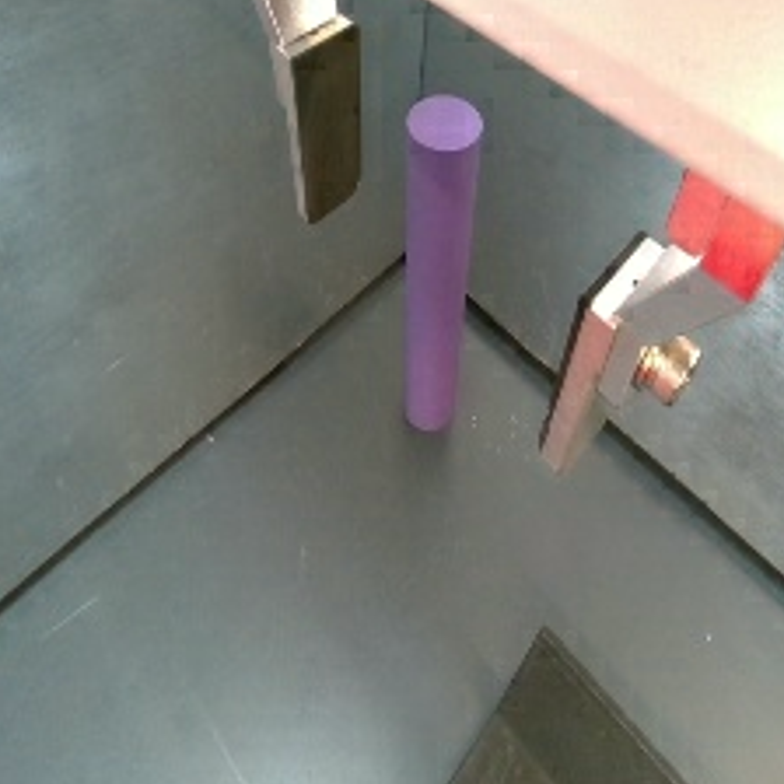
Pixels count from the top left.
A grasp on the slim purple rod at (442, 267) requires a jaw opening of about 2.9 centimeters.
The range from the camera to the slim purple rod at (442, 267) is 26.2 centimeters.
